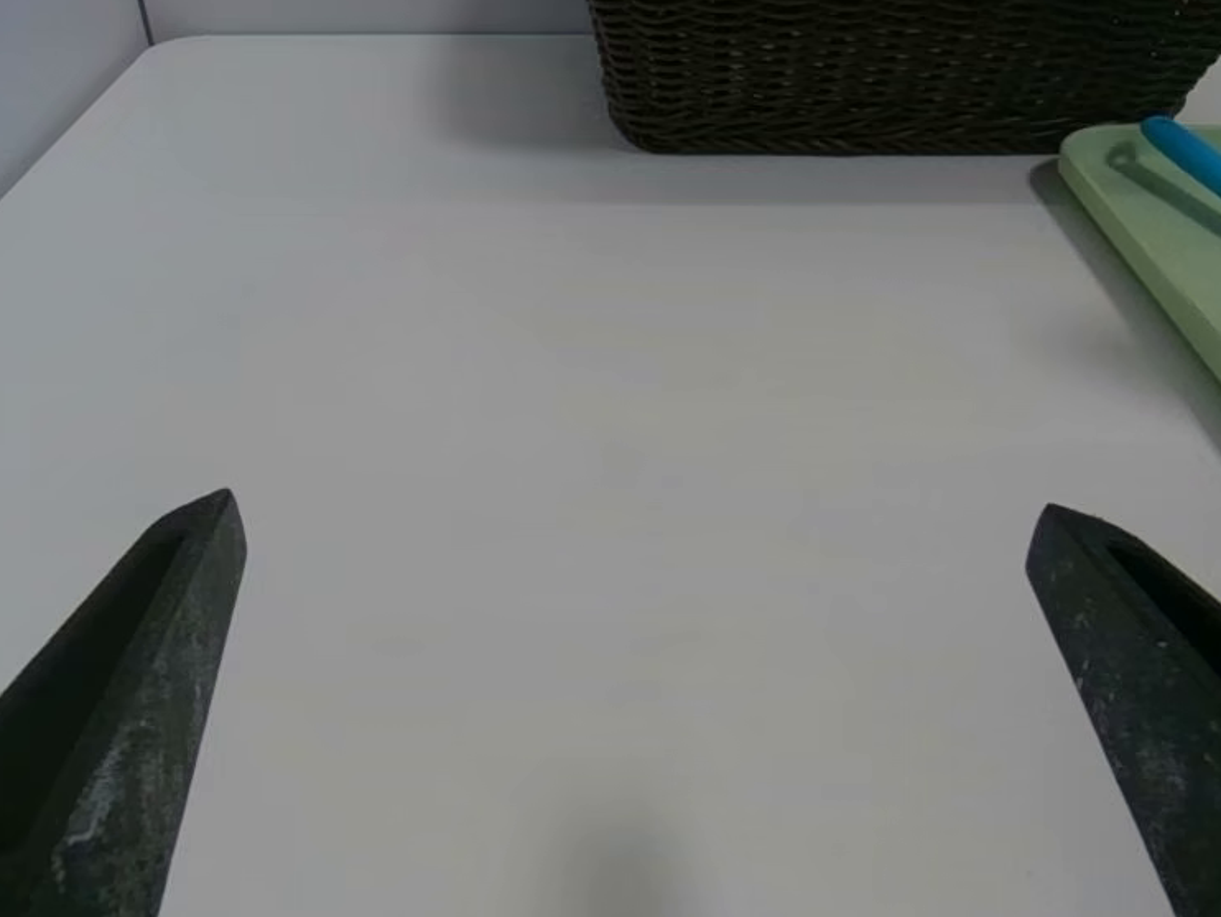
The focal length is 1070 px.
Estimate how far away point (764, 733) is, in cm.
22.4
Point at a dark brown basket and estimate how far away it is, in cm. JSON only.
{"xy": [844, 58], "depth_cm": 40.7}
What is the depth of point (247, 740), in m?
0.225
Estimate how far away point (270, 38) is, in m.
0.574
